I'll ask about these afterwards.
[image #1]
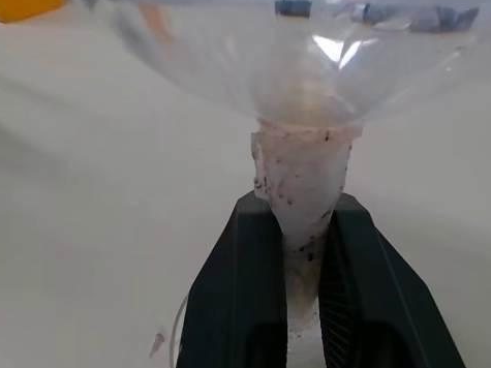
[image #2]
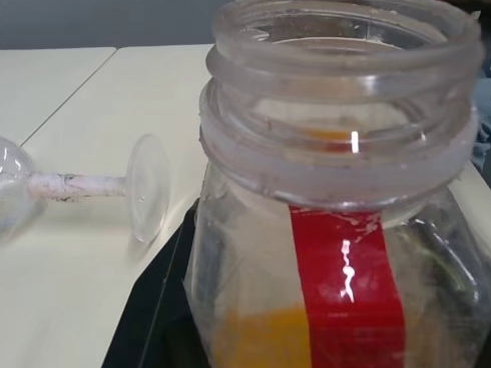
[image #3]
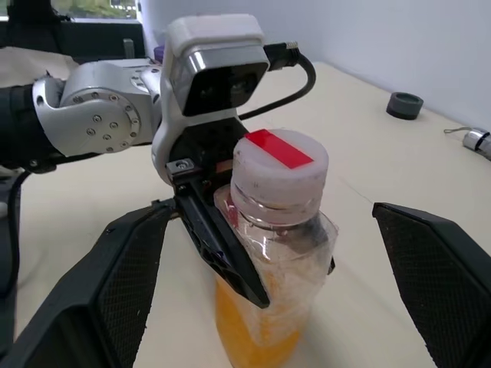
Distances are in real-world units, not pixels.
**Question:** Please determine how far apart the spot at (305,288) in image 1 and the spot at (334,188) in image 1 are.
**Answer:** 2.1 cm

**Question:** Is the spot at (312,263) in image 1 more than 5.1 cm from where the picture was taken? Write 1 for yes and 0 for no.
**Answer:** 1

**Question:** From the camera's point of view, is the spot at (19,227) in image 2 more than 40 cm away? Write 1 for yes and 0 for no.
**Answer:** 0

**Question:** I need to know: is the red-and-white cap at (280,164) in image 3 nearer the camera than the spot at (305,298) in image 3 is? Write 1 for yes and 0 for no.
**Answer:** 1

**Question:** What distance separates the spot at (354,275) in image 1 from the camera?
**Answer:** About 6.5 cm from the camera.

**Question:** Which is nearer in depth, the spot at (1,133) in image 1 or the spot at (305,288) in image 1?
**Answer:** The spot at (305,288) in image 1 is nearer.

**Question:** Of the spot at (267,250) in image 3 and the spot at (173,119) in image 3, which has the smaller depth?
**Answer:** The spot at (267,250) in image 3.

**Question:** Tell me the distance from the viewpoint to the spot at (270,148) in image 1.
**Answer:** It's about 6.9 cm away.

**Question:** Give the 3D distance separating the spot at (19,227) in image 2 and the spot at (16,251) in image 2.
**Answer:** Around 2.5 cm.

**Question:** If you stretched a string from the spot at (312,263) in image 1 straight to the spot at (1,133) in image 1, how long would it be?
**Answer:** I'd say 16.6 cm.

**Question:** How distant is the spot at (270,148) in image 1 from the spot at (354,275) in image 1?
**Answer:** roughly 2.4 cm

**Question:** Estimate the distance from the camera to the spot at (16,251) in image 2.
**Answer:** I'd say 26.7 cm.

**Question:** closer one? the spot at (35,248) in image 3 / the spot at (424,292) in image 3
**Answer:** The spot at (424,292) in image 3 is nearer.

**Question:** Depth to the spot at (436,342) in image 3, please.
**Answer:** Its depth is about 7.1 cm.

